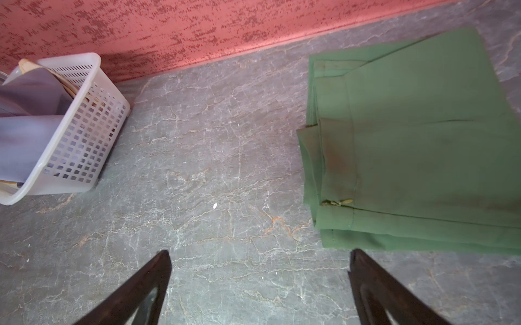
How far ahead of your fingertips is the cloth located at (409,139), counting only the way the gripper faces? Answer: 125mm.
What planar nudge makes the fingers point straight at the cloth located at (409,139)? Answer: 164mm to the right; 17mm up.
